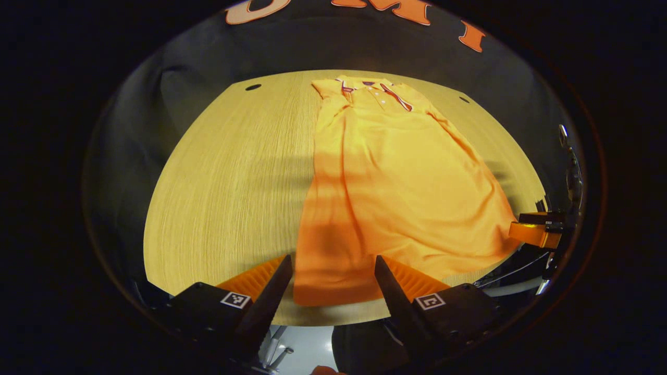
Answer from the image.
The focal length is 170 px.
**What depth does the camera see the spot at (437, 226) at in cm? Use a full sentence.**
The camera's distance to the spot at (437, 226) comes out to 17.4 cm.

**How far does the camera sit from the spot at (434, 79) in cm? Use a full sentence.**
In this image, the depth of the spot at (434, 79) is roughly 49.2 cm.

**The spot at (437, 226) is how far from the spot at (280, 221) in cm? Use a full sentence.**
The spot at (280, 221) and the spot at (437, 226) are 19.1 cm apart.

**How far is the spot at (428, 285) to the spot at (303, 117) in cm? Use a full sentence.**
A straight line from the spot at (428, 285) to the spot at (303, 117) would be 33.8 cm long.

